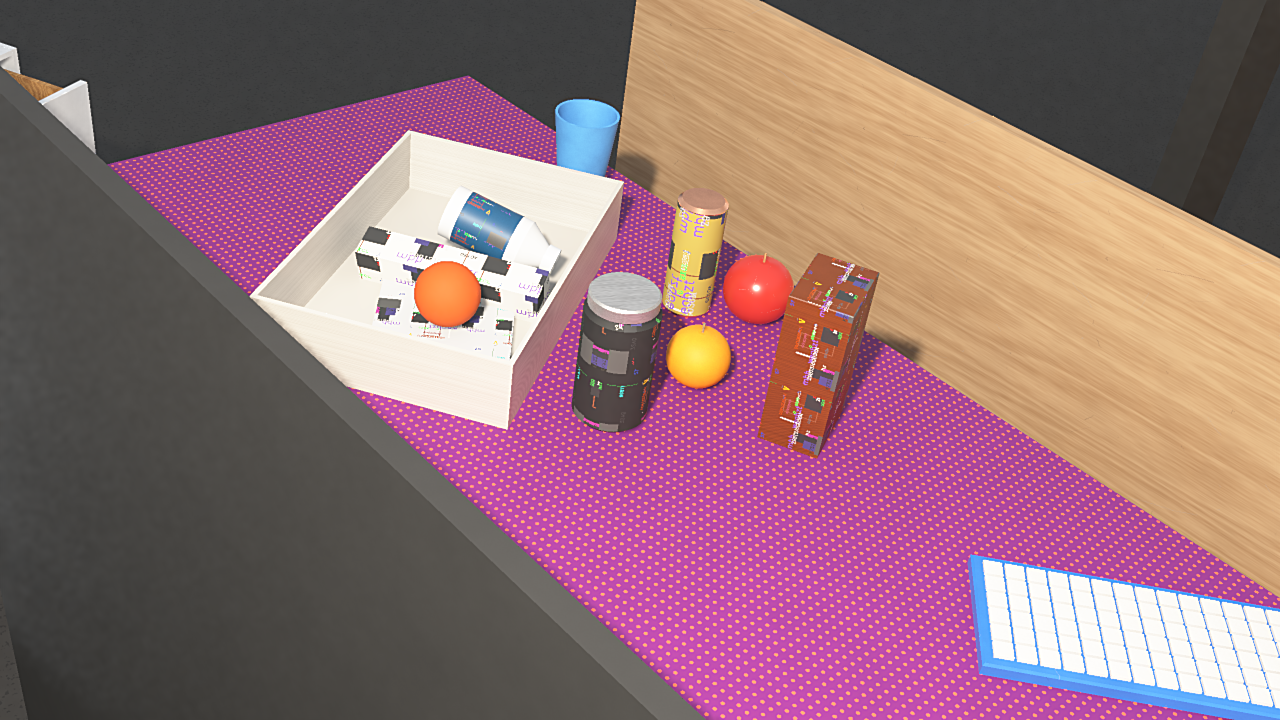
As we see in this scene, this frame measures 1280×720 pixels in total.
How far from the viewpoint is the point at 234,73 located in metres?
3.73

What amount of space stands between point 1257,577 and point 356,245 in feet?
3.62

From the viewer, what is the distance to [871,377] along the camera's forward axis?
56.11 inches

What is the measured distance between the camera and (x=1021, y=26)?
4764 millimetres

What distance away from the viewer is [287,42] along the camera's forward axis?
12.894 feet

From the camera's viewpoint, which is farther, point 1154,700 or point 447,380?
point 447,380

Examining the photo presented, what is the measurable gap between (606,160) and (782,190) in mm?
416

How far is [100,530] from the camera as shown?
1354mm

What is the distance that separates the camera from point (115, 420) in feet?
3.94

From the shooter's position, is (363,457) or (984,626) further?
(984,626)

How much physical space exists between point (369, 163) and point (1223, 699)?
3.608 ft

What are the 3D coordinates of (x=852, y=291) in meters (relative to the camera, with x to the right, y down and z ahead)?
(0.193, -0.062, 1.243)

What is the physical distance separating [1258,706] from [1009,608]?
0.671ft

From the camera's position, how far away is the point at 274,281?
4.299 ft

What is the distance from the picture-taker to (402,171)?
1.58 meters

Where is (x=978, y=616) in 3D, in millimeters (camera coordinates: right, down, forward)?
(283, 214, 1142)

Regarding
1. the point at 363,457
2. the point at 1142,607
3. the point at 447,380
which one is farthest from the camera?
the point at 447,380

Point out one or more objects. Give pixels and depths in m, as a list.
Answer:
- keyboard (1125, 640): 1.137 m
- box (816, 354): 1.244 m
